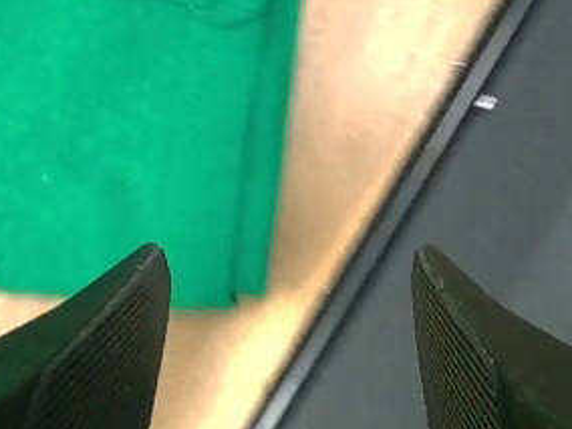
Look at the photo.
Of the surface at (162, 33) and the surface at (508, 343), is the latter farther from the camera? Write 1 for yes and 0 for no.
0
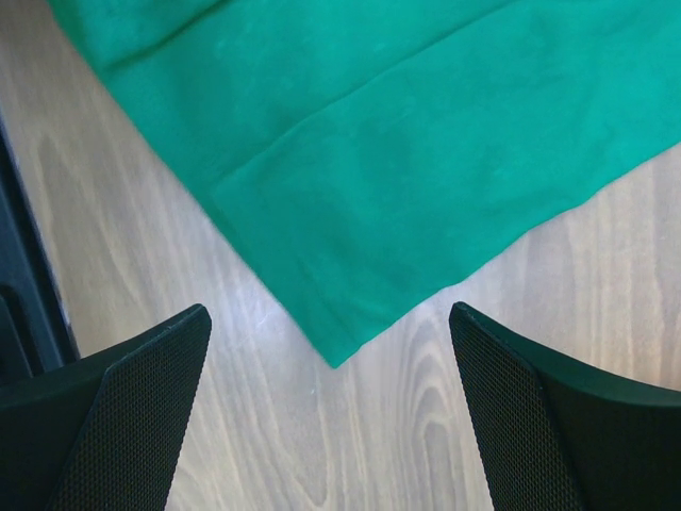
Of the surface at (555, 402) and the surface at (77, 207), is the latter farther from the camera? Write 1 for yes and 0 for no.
1
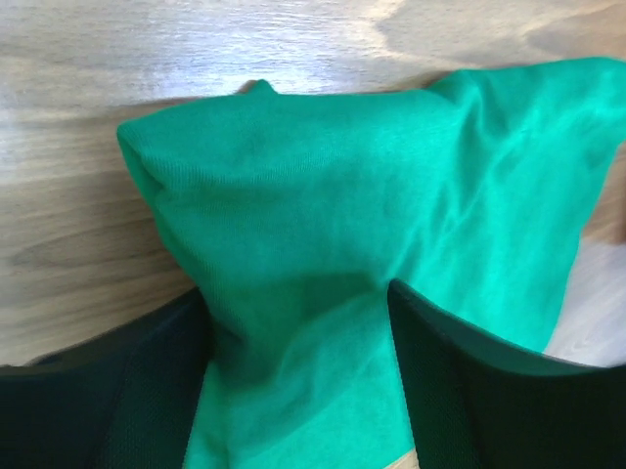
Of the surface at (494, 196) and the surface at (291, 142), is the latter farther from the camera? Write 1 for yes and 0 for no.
0
